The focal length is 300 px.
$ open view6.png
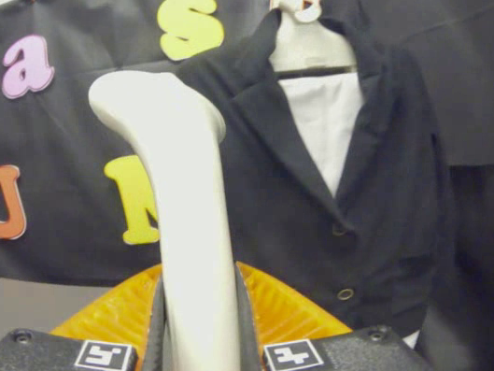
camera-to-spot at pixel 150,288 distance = 11.6 centimetres
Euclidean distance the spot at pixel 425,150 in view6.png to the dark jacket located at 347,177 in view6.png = 14.8 centimetres
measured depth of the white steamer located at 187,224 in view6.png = 11.9 centimetres
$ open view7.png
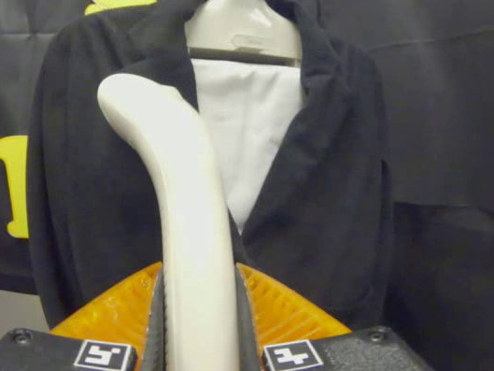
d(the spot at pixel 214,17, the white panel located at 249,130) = 14.3 centimetres
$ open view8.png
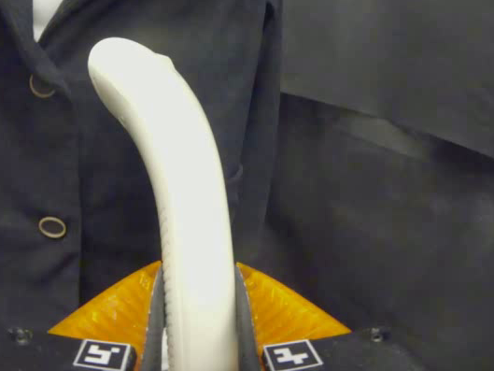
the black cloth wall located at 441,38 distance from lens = 29.6 centimetres
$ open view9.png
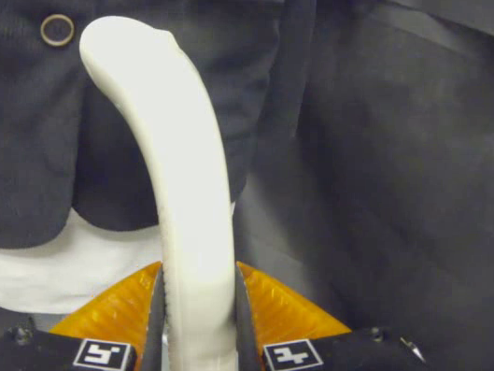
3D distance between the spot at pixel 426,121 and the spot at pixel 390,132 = 5.8 centimetres
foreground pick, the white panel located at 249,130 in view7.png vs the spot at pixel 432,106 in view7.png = the white panel located at 249,130 in view7.png
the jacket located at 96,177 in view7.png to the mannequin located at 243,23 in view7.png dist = 23.1 centimetres
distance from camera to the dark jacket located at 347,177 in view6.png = 37.8 centimetres
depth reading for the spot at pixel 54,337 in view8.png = 6.5 centimetres
